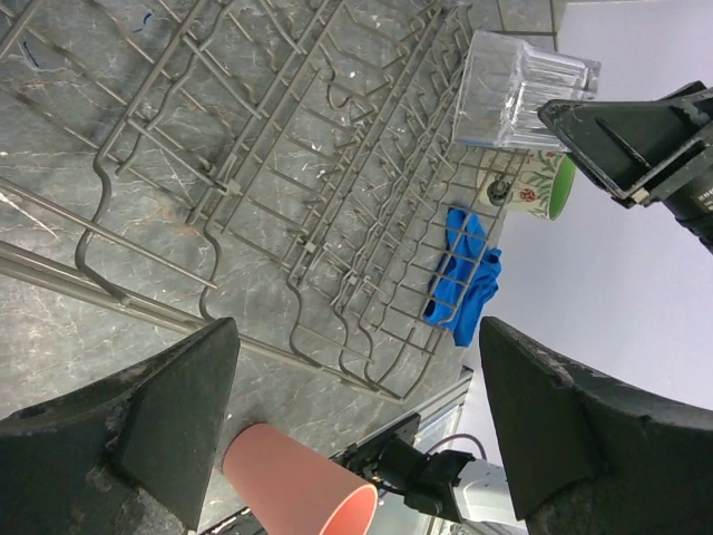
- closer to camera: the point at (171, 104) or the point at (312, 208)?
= point at (171, 104)
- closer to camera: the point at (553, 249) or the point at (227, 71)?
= point at (227, 71)
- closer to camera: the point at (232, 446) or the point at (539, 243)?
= point at (232, 446)
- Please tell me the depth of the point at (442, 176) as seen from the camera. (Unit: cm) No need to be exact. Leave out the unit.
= 56
